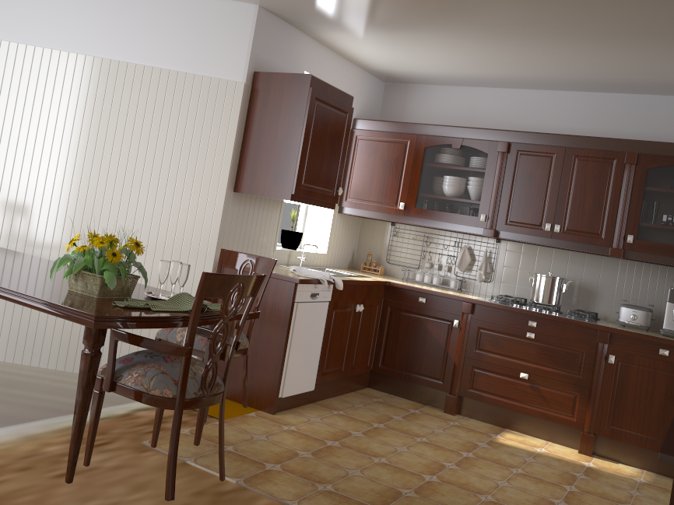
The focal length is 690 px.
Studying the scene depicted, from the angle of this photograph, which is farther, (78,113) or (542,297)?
(542,297)

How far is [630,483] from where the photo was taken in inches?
156

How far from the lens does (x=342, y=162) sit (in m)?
4.56

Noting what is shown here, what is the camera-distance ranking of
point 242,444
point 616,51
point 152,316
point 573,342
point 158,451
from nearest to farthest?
point 152,316 < point 158,451 < point 242,444 < point 616,51 < point 573,342

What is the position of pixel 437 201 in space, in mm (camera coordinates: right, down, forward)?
(750, -378, 5111)

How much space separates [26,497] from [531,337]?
3.17m

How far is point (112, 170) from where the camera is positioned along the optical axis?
4235mm

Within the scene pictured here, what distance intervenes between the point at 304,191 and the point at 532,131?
2069mm

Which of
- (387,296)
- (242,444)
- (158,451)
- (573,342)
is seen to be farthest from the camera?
(387,296)

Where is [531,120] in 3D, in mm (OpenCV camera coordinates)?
(1497, -1020, 5256)

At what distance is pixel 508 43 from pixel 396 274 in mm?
2219

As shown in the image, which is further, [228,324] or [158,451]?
[158,451]

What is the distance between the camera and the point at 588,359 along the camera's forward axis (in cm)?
444

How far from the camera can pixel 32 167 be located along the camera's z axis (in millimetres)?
4210

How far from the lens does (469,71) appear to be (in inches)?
198

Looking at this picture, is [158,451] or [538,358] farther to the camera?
[538,358]

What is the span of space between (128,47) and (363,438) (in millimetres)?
2751

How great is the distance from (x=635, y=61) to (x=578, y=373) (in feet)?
6.51

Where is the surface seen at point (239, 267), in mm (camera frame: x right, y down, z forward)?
(-497, 74, 3507)

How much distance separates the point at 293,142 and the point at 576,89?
2.28 m

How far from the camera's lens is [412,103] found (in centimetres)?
574

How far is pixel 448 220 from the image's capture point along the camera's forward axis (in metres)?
5.06

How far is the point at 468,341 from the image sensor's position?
4825 millimetres
